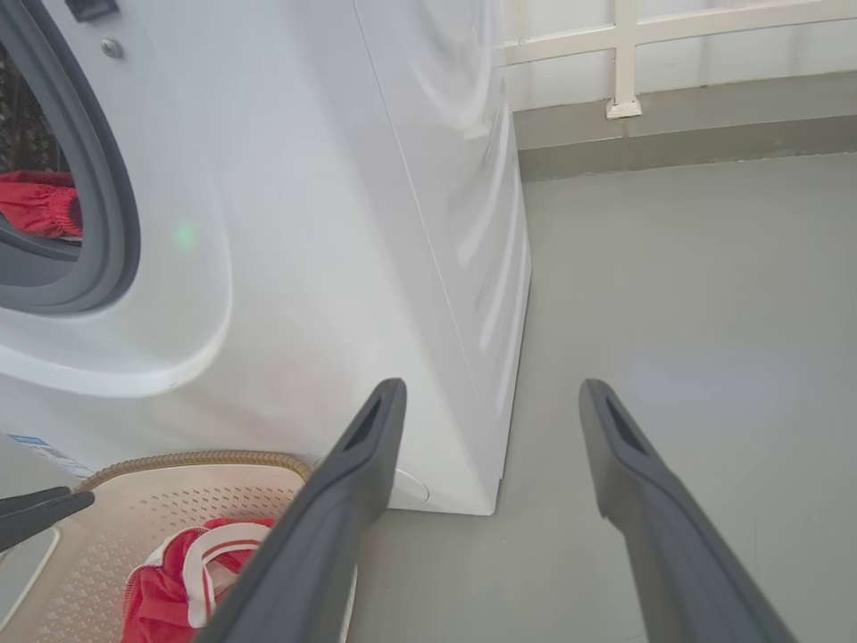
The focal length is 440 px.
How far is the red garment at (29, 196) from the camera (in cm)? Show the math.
Physical span: about 4.8 cm
Opposite edges: (29, 171), (29, 234)
Apparent span = 234 - 171 = 63 px
Distance from the camera = focal length * physical span / apparent span = 440 * 4.8 / 63 = 33.5 cm
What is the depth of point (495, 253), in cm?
39.9
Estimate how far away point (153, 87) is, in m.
0.179
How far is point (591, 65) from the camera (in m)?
0.819
